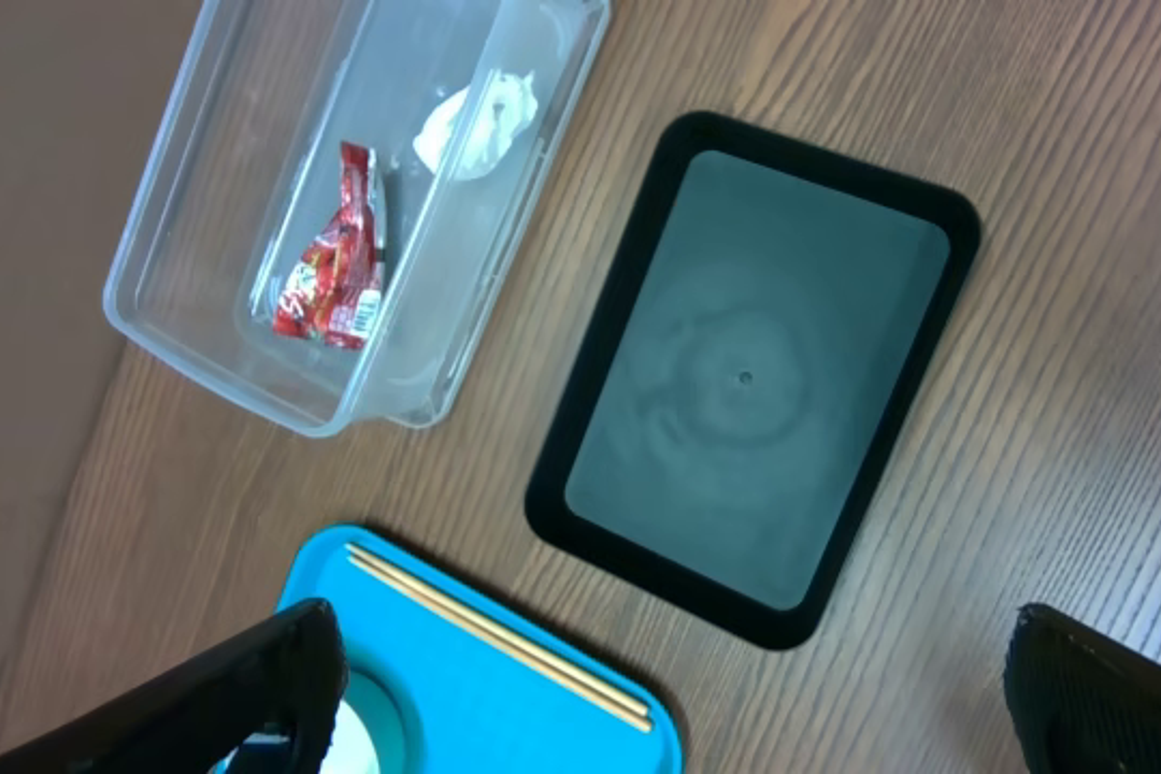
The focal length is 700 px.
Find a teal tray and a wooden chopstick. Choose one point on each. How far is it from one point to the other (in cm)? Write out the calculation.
Teal tray: pixel (493, 719), depth ~ 47.1 cm
Wooden chopstick: pixel (521, 648), depth ~ 46.0 cm
Gap in the image plane ~ 5.7 cm
Depth gap = 47.1 - 46.0 = 1.1 cm
Straight-line distance = sqrt(gap in the image plane**2 + depth gap**2) = sqrt(5.7**2 + 1.1**2) = 5.8 cm
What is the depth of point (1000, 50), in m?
0.40
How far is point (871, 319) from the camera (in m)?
0.41
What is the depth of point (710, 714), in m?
0.44
